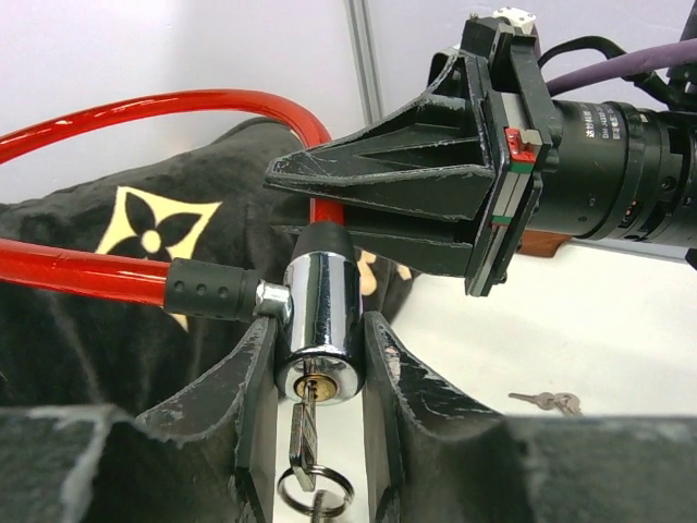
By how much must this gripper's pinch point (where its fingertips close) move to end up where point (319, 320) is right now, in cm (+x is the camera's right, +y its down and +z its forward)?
(0.0, -0.3, -2.5)

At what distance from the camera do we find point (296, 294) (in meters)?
0.132

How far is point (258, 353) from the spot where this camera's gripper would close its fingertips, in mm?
45

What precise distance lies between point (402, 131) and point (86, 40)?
0.509 metres

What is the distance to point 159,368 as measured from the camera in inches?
16.27

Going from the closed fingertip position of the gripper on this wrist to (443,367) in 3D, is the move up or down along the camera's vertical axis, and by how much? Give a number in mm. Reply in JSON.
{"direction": "down", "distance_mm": 100}

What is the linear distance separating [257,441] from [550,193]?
156 millimetres

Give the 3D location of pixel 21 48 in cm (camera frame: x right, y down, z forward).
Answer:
(-35.3, -22.9, 48.8)

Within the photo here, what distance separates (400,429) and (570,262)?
0.665 m

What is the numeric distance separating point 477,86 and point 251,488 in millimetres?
185

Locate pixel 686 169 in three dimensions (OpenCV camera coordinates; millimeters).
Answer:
(129, -35, 183)

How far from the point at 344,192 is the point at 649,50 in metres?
0.127

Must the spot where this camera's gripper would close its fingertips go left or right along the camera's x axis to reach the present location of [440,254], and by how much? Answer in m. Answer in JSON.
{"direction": "right", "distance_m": 0.044}

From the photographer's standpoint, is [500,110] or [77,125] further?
[77,125]

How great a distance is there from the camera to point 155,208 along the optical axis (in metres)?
0.461

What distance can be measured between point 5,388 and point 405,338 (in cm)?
41.1

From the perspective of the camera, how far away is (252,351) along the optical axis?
0.107m

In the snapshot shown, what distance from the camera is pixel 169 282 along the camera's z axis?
12.8 centimetres

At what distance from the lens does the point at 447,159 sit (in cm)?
18.4

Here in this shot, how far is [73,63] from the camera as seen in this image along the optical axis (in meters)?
0.528

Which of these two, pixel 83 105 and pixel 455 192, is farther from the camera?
pixel 83 105

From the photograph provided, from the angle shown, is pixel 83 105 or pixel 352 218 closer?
pixel 352 218

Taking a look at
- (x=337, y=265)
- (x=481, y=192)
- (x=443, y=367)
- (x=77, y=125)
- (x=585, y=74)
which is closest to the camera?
(x=337, y=265)

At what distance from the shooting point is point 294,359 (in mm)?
118

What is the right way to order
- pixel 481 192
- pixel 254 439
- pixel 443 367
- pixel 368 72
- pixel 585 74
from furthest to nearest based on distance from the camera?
pixel 368 72
pixel 443 367
pixel 585 74
pixel 481 192
pixel 254 439

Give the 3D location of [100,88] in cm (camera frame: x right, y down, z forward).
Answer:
(-30.1, -20.9, 55.6)

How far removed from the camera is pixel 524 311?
0.591 meters
